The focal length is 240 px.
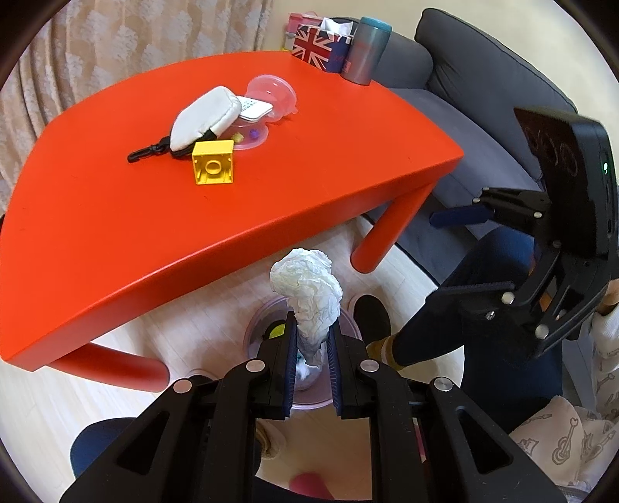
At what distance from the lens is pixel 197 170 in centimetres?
16.3

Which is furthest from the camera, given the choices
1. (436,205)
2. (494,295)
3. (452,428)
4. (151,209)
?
(436,205)

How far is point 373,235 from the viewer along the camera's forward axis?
61.4cm

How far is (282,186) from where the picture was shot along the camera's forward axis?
192mm

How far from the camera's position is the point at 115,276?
123mm

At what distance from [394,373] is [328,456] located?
23.49 inches

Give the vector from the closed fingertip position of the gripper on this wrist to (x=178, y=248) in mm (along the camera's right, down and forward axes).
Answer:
(-92, -44, 15)

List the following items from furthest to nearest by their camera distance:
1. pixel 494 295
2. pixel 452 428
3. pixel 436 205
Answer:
pixel 436 205
pixel 494 295
pixel 452 428

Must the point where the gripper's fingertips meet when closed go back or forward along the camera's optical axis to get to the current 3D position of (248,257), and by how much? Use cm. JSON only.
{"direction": "forward", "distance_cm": 5.6}

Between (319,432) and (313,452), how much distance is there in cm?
5.8

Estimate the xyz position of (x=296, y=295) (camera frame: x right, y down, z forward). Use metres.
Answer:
(-0.007, 0.015, 0.109)

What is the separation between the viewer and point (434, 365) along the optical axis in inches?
25.26

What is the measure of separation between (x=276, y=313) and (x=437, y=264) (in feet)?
1.83

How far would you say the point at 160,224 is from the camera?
150 millimetres

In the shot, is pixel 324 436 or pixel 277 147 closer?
pixel 277 147

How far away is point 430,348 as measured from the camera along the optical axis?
0.36 meters

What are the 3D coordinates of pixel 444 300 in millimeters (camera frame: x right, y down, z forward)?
(73, 21, 117)

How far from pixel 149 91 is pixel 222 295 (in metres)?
0.52

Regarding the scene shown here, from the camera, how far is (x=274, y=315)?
1.554ft

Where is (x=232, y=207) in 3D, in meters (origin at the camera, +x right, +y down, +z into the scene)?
(-0.061, -0.041, 0.170)

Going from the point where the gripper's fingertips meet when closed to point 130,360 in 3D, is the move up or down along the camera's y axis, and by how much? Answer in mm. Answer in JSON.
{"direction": "down", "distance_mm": 149}

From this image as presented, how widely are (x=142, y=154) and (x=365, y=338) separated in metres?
0.57

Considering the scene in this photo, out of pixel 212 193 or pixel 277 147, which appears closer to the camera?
pixel 212 193

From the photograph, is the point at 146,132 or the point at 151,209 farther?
the point at 146,132

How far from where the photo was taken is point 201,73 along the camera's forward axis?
300 millimetres

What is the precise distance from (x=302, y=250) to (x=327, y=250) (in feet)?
2.08

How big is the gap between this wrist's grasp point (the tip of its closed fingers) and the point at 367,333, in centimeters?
48.4
